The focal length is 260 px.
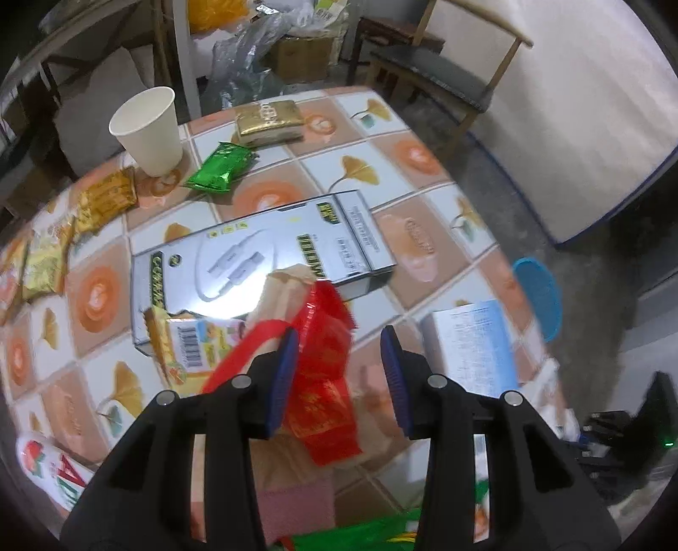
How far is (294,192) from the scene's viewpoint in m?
0.241

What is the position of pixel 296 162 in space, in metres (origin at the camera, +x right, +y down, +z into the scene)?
(-0.047, -0.115, 0.258)

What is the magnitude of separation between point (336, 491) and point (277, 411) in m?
0.140

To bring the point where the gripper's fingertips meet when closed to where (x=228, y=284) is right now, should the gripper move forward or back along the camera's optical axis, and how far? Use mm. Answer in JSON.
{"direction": "forward", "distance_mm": 34}

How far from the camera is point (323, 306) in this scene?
132 mm

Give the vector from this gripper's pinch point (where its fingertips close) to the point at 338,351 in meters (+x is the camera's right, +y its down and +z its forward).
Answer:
(-0.001, 0.010, 0.007)

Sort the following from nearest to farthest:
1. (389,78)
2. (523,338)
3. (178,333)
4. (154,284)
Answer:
(178,333) < (154,284) < (523,338) < (389,78)

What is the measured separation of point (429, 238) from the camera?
24.6 cm

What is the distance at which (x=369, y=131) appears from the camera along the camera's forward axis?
0.301 meters

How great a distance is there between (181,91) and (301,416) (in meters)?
1.557

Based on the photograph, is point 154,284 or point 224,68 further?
point 224,68

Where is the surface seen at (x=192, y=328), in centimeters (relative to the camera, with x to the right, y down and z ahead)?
(-8.7, 3.4, 13.2)

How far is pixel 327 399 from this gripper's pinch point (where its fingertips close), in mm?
37

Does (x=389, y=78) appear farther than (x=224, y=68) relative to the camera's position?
Yes

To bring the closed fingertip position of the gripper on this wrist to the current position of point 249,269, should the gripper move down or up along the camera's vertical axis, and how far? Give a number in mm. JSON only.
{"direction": "up", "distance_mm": 35}

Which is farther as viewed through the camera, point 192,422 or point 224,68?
point 224,68

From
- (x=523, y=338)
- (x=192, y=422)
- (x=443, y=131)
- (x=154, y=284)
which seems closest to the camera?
(x=192, y=422)

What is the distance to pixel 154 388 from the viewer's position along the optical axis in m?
0.150

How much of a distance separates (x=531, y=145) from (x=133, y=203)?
4.631ft

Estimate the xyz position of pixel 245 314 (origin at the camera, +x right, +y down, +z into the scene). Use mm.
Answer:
(-61, 29, 159)

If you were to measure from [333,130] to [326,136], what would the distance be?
17mm

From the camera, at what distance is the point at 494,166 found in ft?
3.653

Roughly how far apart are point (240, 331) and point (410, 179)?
0.774 feet

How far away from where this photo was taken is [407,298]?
21.7cm

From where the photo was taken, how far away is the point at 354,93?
1.074 feet

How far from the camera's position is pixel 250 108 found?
243 millimetres

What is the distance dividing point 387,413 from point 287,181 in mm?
228
